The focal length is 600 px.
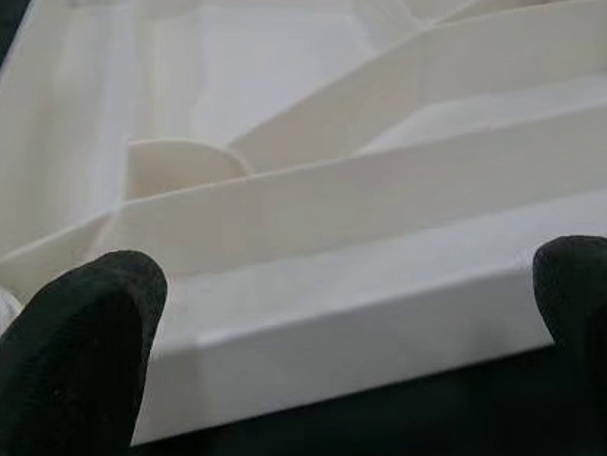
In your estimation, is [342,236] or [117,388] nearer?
[117,388]

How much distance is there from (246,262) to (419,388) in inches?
2.30

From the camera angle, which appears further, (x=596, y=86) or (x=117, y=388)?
(x=596, y=86)

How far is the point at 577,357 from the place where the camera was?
0.090 metres

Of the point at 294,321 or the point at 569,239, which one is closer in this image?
the point at 569,239

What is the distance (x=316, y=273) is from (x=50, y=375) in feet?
0.348

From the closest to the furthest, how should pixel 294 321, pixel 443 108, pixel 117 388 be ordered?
pixel 117 388 < pixel 294 321 < pixel 443 108

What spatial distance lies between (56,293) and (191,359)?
0.222 feet

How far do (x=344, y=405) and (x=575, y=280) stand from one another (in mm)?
87

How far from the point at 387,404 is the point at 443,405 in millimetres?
15

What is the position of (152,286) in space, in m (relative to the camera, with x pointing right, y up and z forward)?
(-0.024, -0.009, 0.096)

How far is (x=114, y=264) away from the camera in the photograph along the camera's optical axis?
0.091 meters

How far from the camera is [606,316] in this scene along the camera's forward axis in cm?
8.2

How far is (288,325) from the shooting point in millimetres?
144

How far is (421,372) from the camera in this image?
163 mm

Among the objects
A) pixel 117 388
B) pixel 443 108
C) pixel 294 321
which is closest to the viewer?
pixel 117 388

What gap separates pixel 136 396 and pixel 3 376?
2.7 cm

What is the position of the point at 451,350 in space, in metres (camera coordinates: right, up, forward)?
(0.040, -0.032, 0.160)

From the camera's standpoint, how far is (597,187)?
7.06 inches

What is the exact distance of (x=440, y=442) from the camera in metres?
0.157

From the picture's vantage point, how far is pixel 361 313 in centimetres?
14.7

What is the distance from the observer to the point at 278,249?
0.561ft

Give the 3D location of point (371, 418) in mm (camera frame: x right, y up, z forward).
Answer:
(18, -50, 160)
